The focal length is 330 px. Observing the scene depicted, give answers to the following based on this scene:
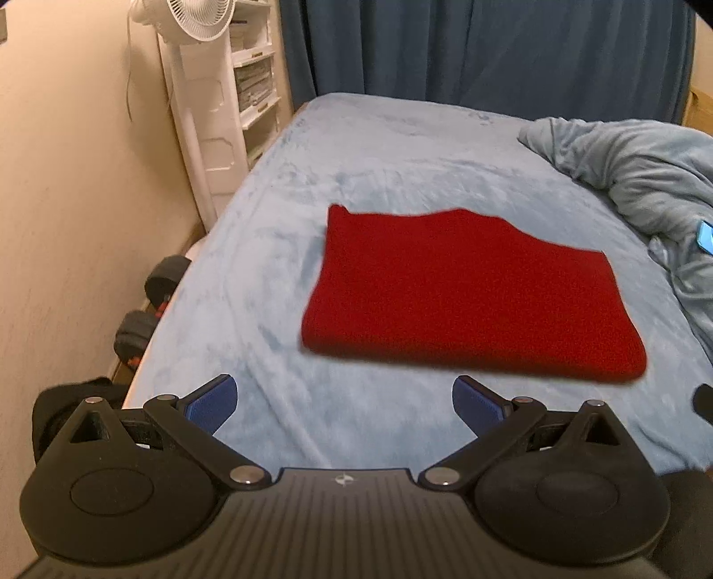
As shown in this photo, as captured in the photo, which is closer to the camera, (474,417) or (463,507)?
(463,507)

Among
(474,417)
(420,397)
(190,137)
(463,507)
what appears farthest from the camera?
(190,137)

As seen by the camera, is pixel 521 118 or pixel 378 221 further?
pixel 521 118

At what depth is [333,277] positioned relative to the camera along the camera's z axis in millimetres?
452

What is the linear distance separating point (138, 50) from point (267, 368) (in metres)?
1.030

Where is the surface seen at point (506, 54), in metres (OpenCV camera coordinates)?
(0.685, -1.026, 1.012)

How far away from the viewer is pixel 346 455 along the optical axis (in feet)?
1.017

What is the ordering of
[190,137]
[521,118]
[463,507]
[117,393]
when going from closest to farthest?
[463,507]
[117,393]
[190,137]
[521,118]

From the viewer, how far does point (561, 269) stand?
0.475 meters

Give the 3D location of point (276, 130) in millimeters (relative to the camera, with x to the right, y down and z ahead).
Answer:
(-320, -753, 1367)

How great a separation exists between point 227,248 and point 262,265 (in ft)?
0.282

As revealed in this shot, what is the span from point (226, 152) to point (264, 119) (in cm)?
29.9

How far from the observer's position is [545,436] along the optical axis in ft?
0.266

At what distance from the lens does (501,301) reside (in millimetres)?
420

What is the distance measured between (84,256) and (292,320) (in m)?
0.666

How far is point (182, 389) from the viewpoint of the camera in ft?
1.162

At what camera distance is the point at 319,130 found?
3.143 ft

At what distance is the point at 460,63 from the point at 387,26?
13.97 inches

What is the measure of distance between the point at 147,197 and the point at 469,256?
971mm

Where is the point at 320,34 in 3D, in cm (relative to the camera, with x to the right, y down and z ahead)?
(-10.8, -109.2, 107.0)

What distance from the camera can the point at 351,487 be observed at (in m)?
0.057

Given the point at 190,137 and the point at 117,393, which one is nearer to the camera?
the point at 117,393

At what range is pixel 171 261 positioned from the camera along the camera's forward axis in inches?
36.48
